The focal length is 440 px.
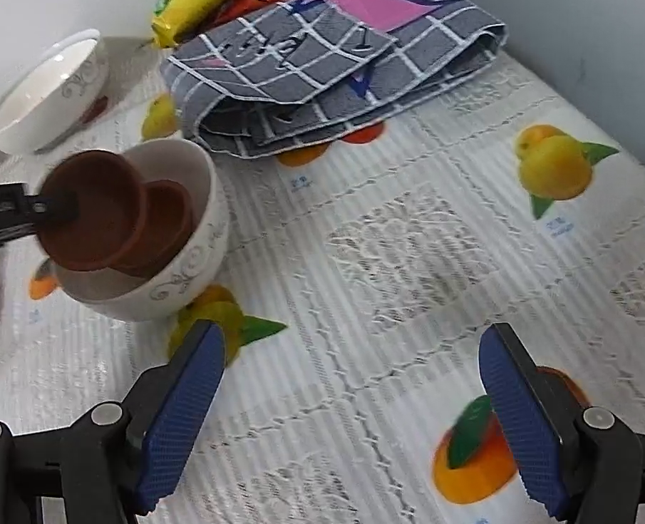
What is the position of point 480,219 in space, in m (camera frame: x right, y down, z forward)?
(0.094, -0.024, 0.250)

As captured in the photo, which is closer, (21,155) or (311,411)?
(311,411)

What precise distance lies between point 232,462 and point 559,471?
0.186 meters

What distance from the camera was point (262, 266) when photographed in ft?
0.901

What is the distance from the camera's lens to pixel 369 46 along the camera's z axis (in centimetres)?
32.1

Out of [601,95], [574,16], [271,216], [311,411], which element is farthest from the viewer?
[601,95]

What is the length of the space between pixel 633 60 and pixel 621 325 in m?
0.286

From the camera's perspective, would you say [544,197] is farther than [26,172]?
No

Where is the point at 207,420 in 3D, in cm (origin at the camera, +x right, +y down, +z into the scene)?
(-6.4, 8.9, 22.8)

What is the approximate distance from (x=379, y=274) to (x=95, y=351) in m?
0.200

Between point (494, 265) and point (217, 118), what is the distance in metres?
0.222

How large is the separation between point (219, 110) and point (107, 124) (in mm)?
190

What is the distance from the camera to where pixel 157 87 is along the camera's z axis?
0.439 meters

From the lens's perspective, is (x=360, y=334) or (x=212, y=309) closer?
(x=360, y=334)

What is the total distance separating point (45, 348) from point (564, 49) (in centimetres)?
58.4

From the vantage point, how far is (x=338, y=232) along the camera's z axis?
0.892ft

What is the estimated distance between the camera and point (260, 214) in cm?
29.7

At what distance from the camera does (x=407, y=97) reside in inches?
11.98

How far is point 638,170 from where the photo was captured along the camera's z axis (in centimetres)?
23.1

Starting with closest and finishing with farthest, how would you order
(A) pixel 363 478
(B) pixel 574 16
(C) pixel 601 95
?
(A) pixel 363 478
(B) pixel 574 16
(C) pixel 601 95

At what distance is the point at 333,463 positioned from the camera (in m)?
0.202

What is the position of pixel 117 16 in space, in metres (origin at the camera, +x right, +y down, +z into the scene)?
(-0.293, -0.330, 0.492)

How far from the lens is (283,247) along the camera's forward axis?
0.910 feet
